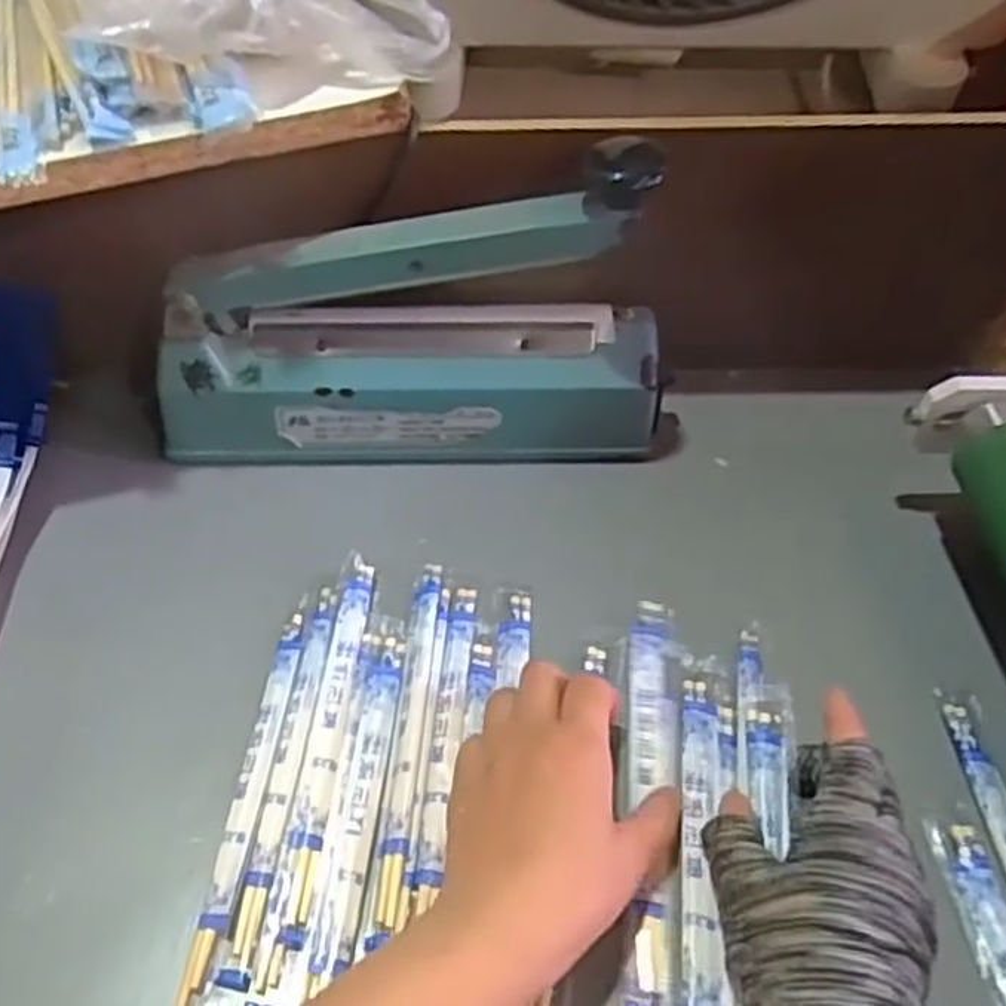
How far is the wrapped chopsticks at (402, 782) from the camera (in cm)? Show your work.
Endpoints: (436, 565), (382, 944)
True size ≈ 18.9 cm
Size in pixels = √((436 − 382)² + (944 − 565)²) = 383 px
Focal length ≈ 910 px
Depth = focal length × true size ÷ size in pixels = 910 × 18.9 ÷ 383 = 44.9 cm
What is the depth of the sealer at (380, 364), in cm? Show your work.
Endpoints: (161, 332), (658, 325)
True size ≈ 28.9 cm
Size in pixels = √((658 − 161)² + (332 − 325)²) = 497 px
Depth = focal length × true size ÷ size in pixels = 910 × 28.9 ÷ 497 = 52.9 cm
